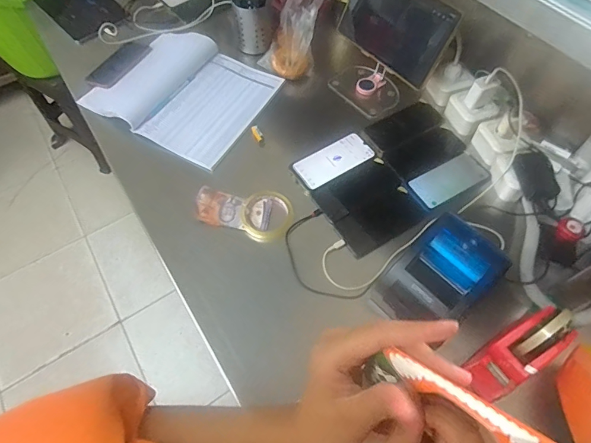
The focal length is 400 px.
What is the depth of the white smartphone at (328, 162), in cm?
81.4
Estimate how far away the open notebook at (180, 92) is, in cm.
91.7
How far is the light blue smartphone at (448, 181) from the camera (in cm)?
78.9
